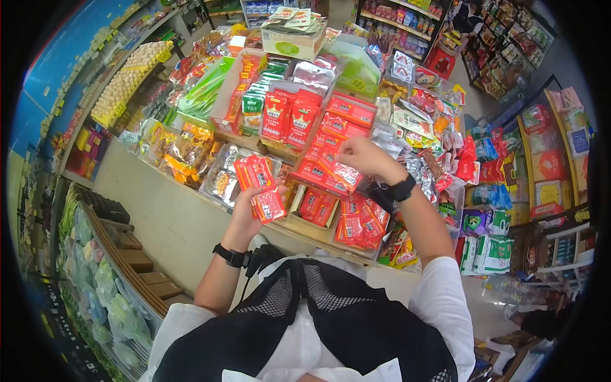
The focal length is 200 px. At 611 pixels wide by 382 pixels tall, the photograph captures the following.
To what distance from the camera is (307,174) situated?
0.52 meters

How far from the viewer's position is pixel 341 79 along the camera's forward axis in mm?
604

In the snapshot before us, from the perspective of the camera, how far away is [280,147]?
54.8 centimetres

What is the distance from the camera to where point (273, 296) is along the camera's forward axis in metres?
0.29

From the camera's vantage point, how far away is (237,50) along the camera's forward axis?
578mm

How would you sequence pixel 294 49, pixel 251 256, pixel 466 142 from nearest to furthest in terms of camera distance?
pixel 251 256, pixel 294 49, pixel 466 142

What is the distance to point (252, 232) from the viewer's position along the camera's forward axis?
40.0 cm

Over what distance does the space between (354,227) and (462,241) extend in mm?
1335

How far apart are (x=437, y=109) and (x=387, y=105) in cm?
27.7

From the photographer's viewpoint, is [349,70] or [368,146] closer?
[368,146]

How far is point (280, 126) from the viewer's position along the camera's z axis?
0.50m

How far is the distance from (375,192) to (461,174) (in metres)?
0.51

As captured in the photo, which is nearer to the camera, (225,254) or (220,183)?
(225,254)

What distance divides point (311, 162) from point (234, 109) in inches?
13.00

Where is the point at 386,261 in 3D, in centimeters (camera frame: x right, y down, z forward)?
(25.9, 24.7, 54.8)

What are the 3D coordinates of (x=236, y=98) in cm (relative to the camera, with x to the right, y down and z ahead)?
(-22.9, -28.5, 58.5)

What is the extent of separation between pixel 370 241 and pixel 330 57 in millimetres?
587

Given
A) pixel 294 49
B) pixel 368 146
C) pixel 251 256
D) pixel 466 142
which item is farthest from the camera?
pixel 466 142

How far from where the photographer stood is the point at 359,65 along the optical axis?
517 mm

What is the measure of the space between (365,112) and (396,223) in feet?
1.17

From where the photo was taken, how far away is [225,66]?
2.090 feet

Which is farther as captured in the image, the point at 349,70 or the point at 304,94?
the point at 349,70

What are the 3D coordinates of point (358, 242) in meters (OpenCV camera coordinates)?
(0.166, 0.180, 0.565)
